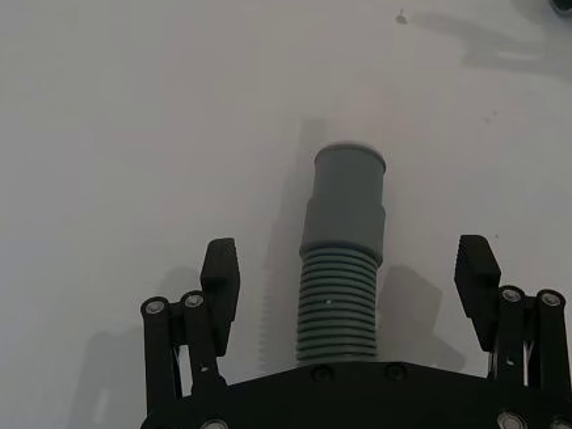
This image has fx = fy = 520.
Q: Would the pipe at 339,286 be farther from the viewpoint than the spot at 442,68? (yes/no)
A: no
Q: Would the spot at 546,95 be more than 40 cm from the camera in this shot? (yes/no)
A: no
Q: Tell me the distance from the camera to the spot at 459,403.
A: approx. 10.4 cm
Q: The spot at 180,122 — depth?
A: approx. 21.7 cm
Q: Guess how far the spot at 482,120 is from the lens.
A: approx. 20.5 cm
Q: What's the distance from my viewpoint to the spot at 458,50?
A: approx. 22.2 cm
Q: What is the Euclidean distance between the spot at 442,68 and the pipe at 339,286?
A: approx. 11.8 cm
